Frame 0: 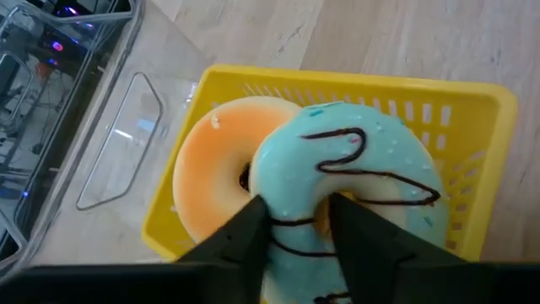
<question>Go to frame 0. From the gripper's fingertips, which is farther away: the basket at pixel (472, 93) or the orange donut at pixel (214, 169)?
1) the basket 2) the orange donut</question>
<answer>1</answer>
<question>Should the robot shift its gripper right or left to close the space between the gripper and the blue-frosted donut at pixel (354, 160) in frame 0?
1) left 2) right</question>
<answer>2</answer>
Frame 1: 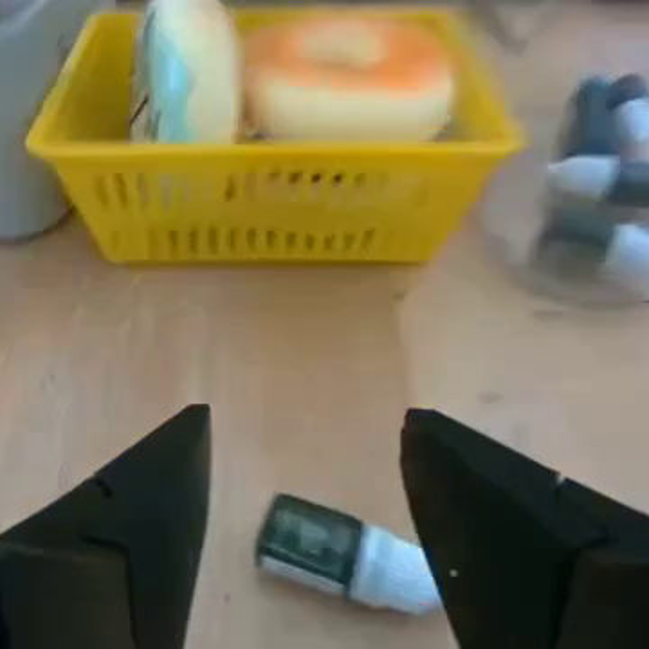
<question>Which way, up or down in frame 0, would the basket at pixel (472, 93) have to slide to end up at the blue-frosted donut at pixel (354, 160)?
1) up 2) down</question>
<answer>2</answer>
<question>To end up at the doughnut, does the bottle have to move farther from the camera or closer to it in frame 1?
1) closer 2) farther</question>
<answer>2</answer>
